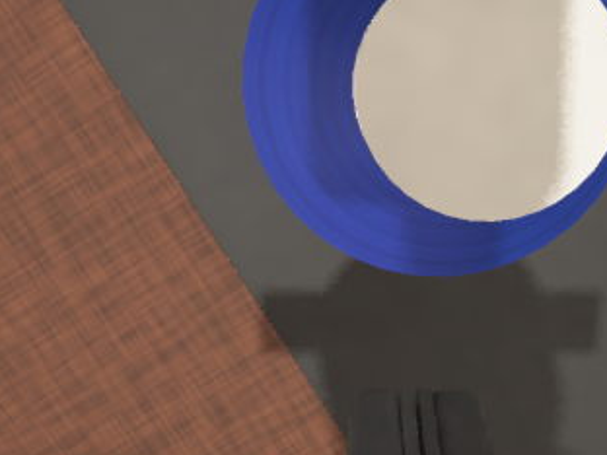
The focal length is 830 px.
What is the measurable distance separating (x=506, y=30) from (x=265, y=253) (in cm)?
15.2

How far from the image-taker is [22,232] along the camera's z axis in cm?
23.6

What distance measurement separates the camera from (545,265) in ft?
0.76

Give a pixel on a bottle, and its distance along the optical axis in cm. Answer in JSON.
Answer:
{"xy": [442, 74], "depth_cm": 9.1}

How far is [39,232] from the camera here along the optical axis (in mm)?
236

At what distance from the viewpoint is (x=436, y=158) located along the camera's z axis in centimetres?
9.3

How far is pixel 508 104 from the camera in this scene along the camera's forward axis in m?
0.09

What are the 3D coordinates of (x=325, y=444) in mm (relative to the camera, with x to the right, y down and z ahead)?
(7, 63, 245)

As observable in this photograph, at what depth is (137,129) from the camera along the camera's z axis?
0.752 ft

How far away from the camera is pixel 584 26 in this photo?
8.9cm

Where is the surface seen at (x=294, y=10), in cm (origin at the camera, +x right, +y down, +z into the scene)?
(-0.1, -3.2, 12.2)

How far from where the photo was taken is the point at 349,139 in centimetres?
11.3
